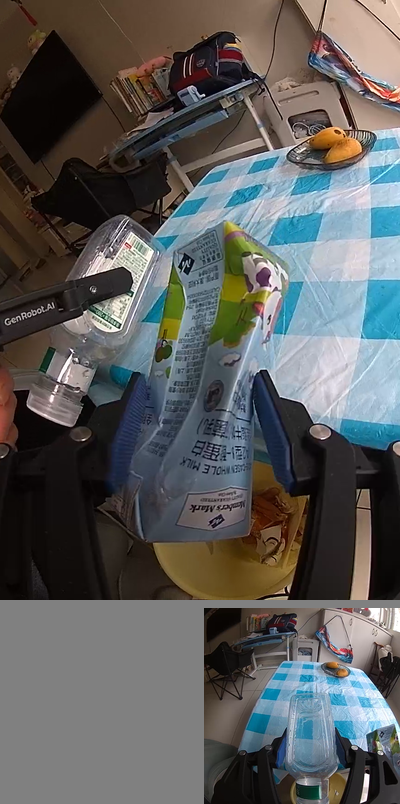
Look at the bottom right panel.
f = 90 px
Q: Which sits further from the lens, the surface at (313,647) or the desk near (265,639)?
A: The surface at (313,647) is further away.
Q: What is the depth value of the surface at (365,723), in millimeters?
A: Depth: 216 mm.
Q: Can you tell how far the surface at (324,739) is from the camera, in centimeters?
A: Its depth is about 8.9 cm.
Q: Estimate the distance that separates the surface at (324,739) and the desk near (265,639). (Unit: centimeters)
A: The distance is about 122.1 cm.
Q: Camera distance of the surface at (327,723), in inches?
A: 3.9 in or so.
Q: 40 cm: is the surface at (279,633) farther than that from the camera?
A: Yes
